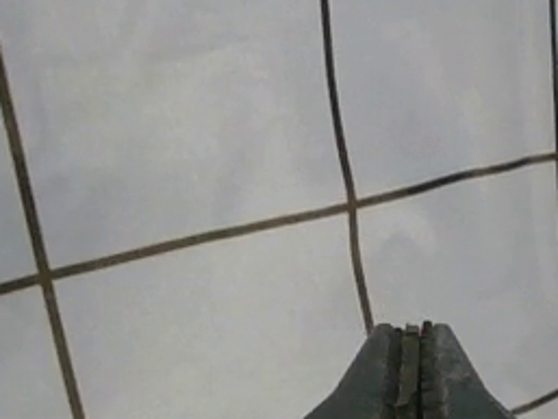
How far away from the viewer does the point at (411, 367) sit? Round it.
The depth is 11 centimeters.

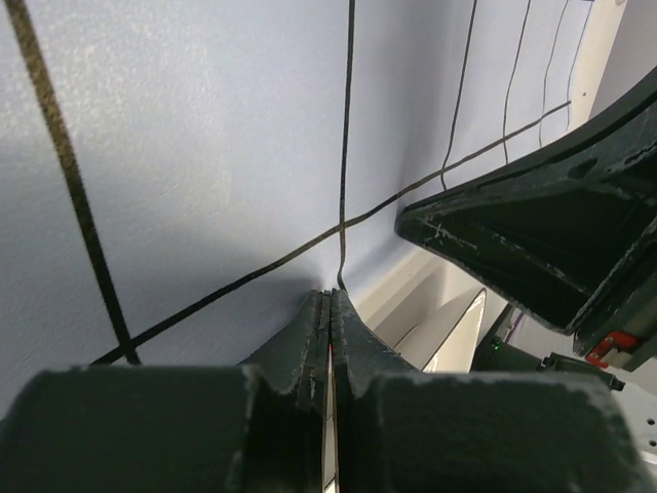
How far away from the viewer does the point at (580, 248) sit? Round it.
The depth is 13 centimeters.

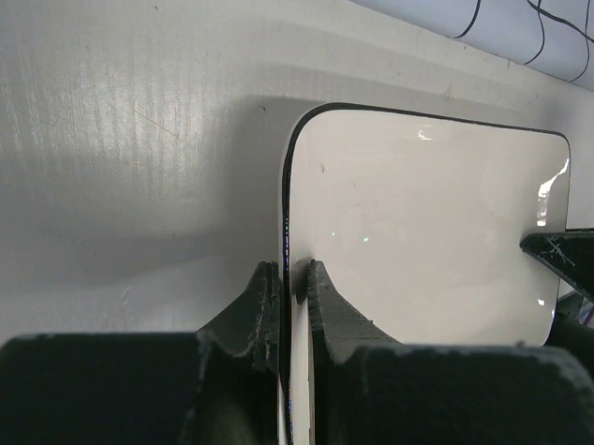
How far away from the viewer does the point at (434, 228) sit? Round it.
The depth is 21 centimeters.

